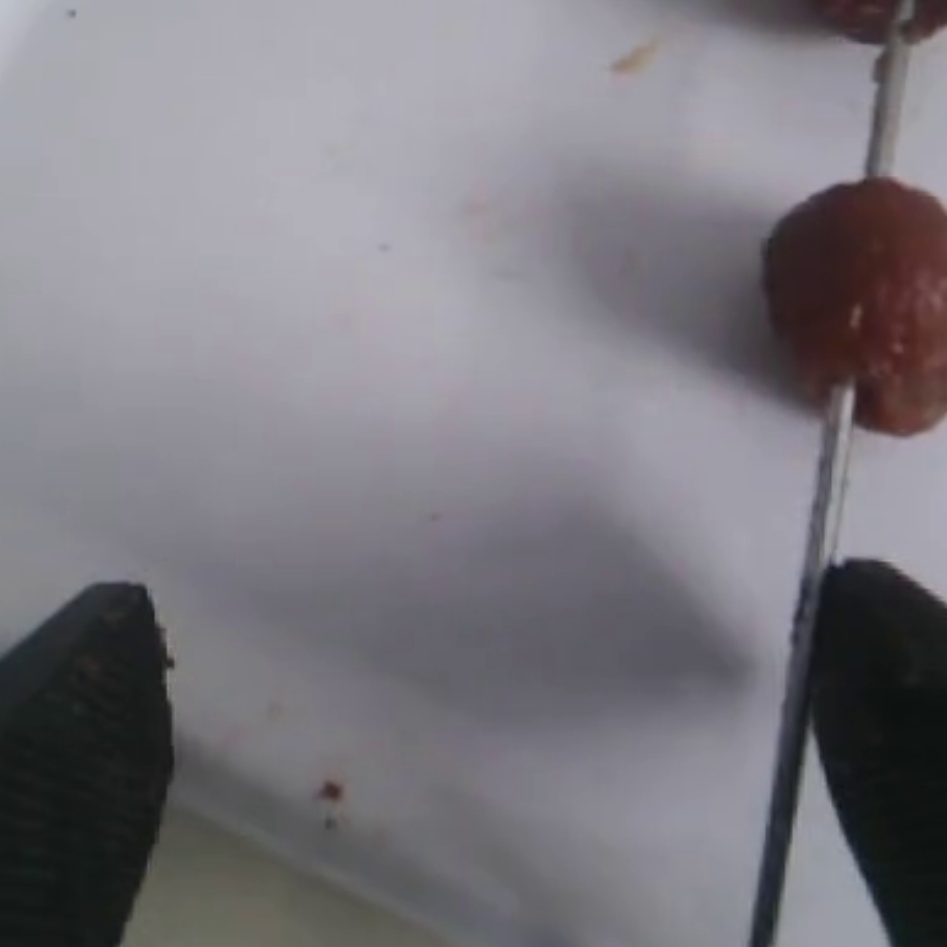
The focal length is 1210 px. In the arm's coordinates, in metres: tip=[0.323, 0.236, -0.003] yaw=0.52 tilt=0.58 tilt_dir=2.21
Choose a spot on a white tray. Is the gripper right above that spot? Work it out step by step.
White tray: pixel (209, 231)
Going straight down, the gripper lands at: (491, 656)
Offset right in the image ~ -0.036 m
Offset up in the image ~ 0.052 m
Image right, in the arm's axes = (cos(yaw), sin(yaw)) = (cos(0.52), sin(0.52)) = (0.868, 0.497)
Image up, in the arm's axes = (-sin(yaw), cos(yaw)) = (-0.497, 0.868)
Move = offset right * image right + offset up * image up = -0.036 * (0.868, 0.497) + 0.052 * (-0.497, 0.868) = (-0.057, 0.027) m
Target = tip + move = (0.323, 0.236) + (-0.057, 0.027) = (0.266, 0.263) m
Length of the move = sqrt((-0.057)**2 + 0.027**2) = 0.063 m
Lined up (within 0.02 m)? 0.063 >= 0.02, so no
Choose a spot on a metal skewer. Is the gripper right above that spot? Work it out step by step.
Metal skewer: pixel (896, 55)
Going straight down, the gripper lands at: (491, 656)
Offset right in the image ~ 0.048 m
Offset up in the image ~ 0.069 m
Image right, in the arm's axes = (cos(yaw), sin(yaw)) = (cos(0.52), sin(0.52)) = (0.868, 0.497)
Image up, in the arm's axes = (-sin(yaw), cos(yaw)) = (-0.497, 0.868)
Move = offset right * image right + offset up * image up = 0.048 * (0.868, 0.497) + 0.069 * (-0.497, 0.868) = (0.007, 0.084) m
Target = tip + move = (0.323, 0.236) + (0.007, 0.084) = (0.330, 0.320) m
Length of the move = sqrt(0.007**2 + 0.084**2) = 0.084 m
Lined up (within 0.02 m)? 0.084 >= 0.02, so no
